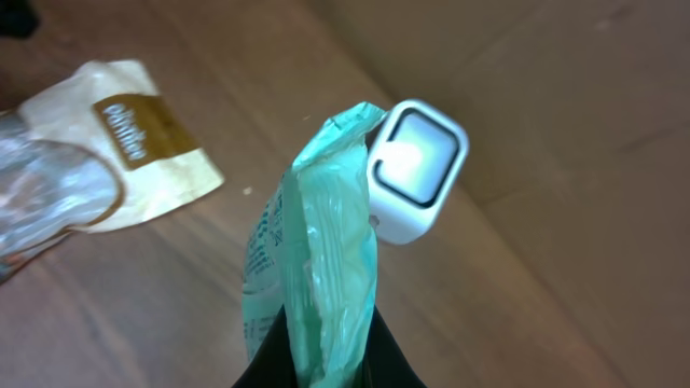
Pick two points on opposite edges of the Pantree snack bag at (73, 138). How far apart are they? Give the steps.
Physical size ~ 13.1 cm
Endpoints: (52, 87), (111, 230)
Size in pixels = sqrt((111 - 52)**2 + (230 - 87)**2) = 155 px
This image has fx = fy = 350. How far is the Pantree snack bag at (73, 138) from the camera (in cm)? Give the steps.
Depth = focal length * physical size / size in pixels = 350 * 13.1 / 155 = 29.6 cm
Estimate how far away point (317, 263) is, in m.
0.070
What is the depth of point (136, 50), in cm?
34.9
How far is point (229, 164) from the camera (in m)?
0.346
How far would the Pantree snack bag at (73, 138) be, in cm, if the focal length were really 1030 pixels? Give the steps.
Depth = focal length * physical size / size in pixels = 1030 * 13.1 / 155 = 87.1 cm
